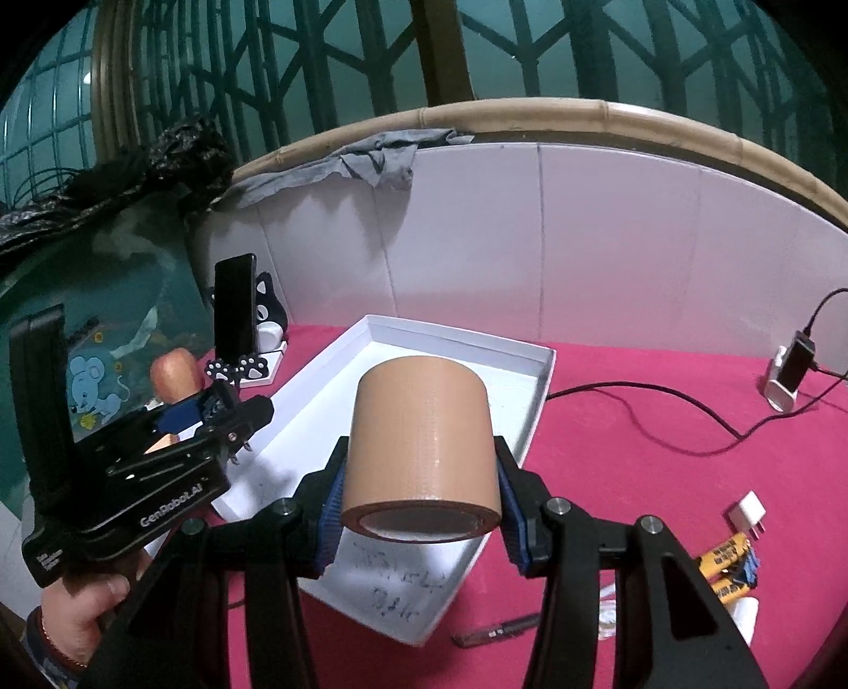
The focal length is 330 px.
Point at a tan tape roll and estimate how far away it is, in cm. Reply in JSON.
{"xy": [422, 465], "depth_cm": 7.9}
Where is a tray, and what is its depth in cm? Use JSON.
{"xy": [398, 589], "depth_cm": 19.4}
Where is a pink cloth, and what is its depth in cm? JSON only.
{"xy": [625, 455], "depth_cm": 25.4}
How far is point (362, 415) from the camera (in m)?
0.095
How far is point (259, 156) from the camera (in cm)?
56.6
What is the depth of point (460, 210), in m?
0.342
